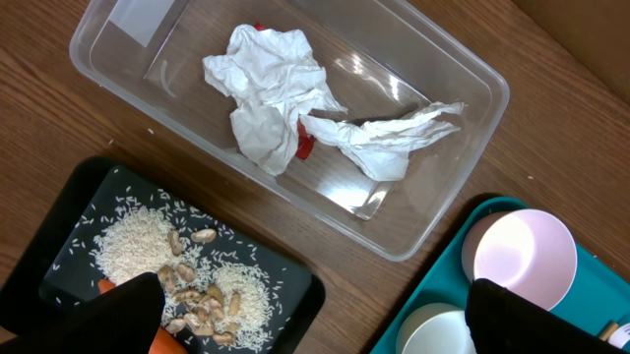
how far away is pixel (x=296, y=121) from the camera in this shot roughly 31.0 centimeters
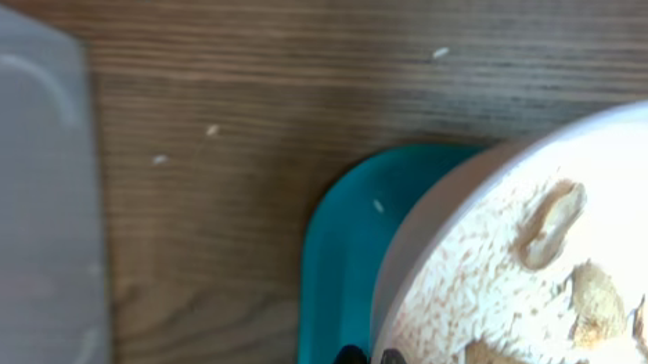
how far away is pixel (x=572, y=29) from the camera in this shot roughly 16.9 centimeters
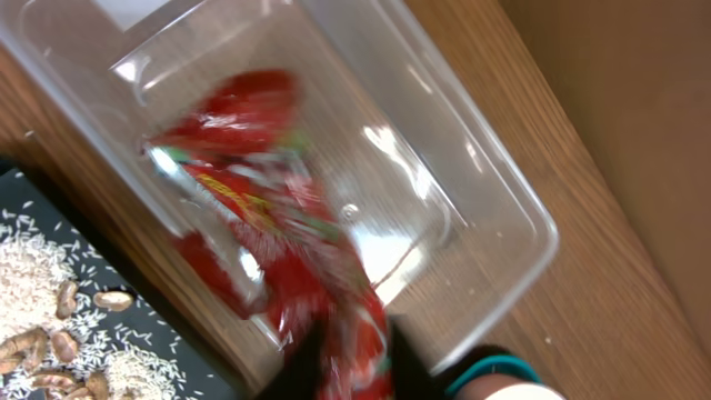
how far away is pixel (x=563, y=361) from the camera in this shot roughly 36.1 centimeters
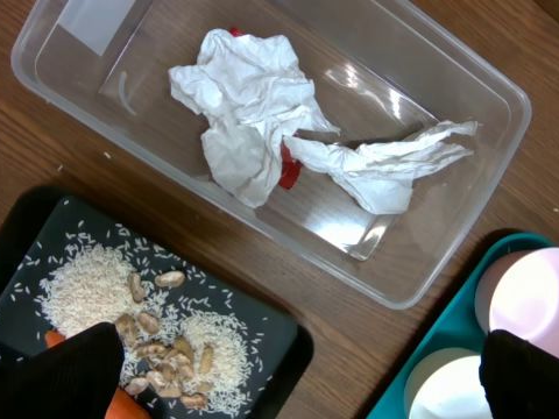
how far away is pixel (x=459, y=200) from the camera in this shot roughly 29.2 centimeters
